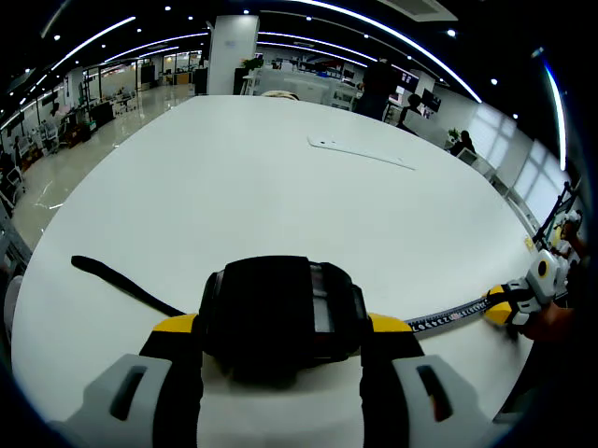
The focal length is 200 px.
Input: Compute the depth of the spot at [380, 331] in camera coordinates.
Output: 3.1 inches
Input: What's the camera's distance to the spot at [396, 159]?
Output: 17.9 inches
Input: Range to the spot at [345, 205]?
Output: 10.0 inches
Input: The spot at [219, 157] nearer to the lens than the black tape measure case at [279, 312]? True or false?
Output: false
